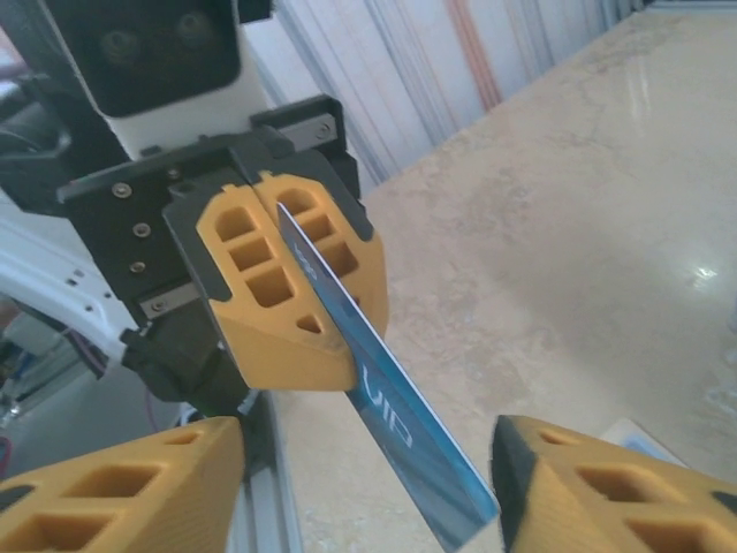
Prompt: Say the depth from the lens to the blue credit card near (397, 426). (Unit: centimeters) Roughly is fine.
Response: approximately 10 cm

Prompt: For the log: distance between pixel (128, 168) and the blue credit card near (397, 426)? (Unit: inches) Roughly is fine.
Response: approximately 4 in

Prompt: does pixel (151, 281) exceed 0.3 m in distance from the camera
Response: no

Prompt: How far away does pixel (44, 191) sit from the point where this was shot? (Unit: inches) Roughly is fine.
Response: approximately 9 in

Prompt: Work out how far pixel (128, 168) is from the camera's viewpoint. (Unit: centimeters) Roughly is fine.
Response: approximately 14 cm

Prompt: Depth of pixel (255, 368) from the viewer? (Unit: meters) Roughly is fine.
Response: approximately 0.12 m

